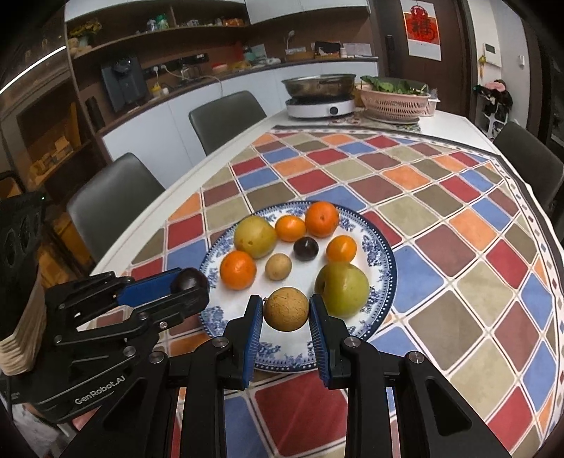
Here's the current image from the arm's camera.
If someone said the round brown fruit seen at (286, 307) is farther from the camera than the tangerine seen at (238, 269), would they be right or wrong? wrong
Lowering the maximum range of a depth filter until one of the tangerine seen at (238, 269) or the round brown fruit seen at (286, 307) is dropped, which goes first? the tangerine
